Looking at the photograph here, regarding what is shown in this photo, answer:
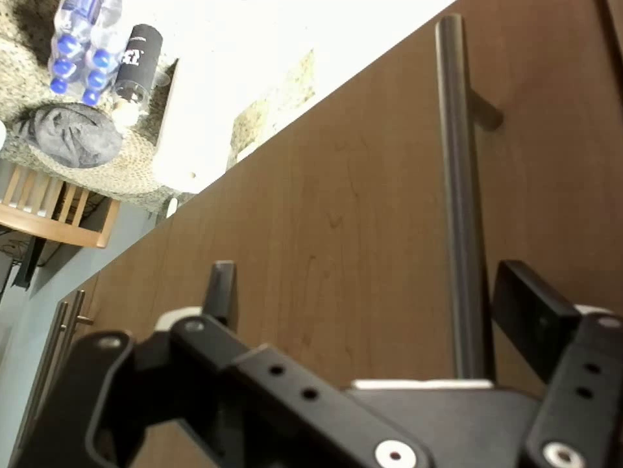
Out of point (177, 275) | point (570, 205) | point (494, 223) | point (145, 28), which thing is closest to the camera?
point (570, 205)

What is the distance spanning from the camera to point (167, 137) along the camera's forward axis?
1.011 metres

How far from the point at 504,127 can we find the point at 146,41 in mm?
974

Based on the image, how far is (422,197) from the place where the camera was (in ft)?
0.741

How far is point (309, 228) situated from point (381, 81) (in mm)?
96

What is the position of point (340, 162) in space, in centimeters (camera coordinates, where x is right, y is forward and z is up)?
(1.7, 28.8, 4.3)

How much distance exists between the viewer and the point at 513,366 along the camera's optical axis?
6.58 inches

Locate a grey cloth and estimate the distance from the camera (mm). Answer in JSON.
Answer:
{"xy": [74, 135], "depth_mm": 1100}

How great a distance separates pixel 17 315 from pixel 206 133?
356.1 cm

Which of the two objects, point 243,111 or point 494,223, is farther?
point 243,111

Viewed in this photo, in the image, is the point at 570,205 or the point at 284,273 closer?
the point at 570,205

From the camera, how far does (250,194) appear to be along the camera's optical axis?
372mm

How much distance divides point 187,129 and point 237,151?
204 mm

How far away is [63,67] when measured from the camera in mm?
903

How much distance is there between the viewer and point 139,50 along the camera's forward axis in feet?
3.213

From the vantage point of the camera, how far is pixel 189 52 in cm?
109.4

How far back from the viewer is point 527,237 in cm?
17.9

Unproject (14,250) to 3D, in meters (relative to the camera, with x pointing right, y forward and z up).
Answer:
(-2.126, 3.277, -0.119)
